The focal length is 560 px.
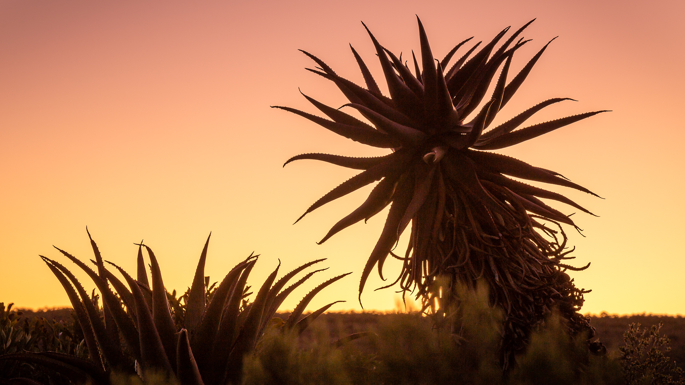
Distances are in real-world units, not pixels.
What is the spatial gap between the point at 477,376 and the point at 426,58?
10.3 feet

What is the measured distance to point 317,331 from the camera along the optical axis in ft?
9.96

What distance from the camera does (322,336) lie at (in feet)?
9.77

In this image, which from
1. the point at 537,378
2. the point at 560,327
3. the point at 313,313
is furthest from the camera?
the point at 313,313

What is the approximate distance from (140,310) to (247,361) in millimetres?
1500

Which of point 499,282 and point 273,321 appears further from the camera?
point 273,321

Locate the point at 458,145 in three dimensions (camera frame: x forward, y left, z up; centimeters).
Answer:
(518, -108, 43)

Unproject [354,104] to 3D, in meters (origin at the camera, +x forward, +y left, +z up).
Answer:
(5.15, -0.11, 0.81)

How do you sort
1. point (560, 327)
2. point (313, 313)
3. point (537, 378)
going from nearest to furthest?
1. point (537, 378)
2. point (560, 327)
3. point (313, 313)

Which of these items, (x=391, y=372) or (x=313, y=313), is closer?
(x=391, y=372)

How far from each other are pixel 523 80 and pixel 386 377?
3803mm

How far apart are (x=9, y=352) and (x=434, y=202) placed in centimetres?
484

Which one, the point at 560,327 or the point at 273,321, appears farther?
the point at 273,321

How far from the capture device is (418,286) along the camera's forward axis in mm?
5289

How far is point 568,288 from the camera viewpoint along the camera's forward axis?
17.5 ft

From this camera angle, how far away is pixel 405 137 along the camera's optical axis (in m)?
5.20

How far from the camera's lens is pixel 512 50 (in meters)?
5.42

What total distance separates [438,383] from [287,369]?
0.83 m

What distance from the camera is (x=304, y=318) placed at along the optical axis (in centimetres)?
534

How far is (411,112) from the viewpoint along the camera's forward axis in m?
5.53

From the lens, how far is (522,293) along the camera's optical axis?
4.89 meters

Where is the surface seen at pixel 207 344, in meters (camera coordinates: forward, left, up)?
(4.67, 1.13, -1.28)

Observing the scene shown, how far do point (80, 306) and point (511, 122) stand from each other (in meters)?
4.37
